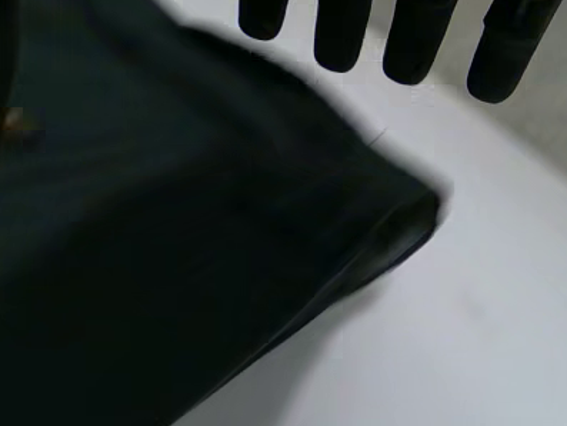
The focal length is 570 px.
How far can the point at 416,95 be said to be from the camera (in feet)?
1.898

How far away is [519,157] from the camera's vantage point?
0.606 m

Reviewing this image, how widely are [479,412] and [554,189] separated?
38.4 centimetres

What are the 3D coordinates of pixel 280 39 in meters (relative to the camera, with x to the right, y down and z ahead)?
(-0.003, -0.148, 0.489)

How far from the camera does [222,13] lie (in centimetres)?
46.3

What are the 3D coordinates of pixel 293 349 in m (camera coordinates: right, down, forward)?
(0.004, 0.059, 0.243)

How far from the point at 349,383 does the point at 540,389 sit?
0.136 m

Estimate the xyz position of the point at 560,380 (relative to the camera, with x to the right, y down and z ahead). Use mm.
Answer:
(161, 98, 333)

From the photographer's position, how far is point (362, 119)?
455 millimetres

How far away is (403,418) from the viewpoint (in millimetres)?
247

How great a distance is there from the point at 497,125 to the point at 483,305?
0.368 metres

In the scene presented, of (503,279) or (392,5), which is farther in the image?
(392,5)

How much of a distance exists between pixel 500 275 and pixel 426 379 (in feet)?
0.474

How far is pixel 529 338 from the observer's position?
1.143 feet

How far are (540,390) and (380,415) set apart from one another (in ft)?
0.407

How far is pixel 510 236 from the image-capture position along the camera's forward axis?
443 mm

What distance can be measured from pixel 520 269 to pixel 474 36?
337mm

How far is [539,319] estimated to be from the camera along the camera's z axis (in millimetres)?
371

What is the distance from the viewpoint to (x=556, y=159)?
2.173ft
